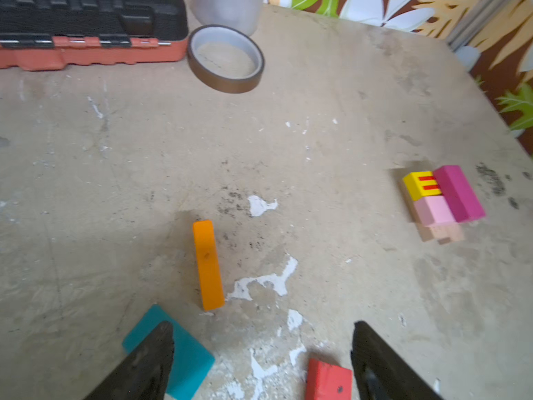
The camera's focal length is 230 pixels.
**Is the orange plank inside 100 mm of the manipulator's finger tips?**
Yes.

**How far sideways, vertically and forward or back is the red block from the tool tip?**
Right by 48 mm, down by 96 mm, forward by 32 mm.

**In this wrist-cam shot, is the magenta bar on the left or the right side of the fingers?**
Right.

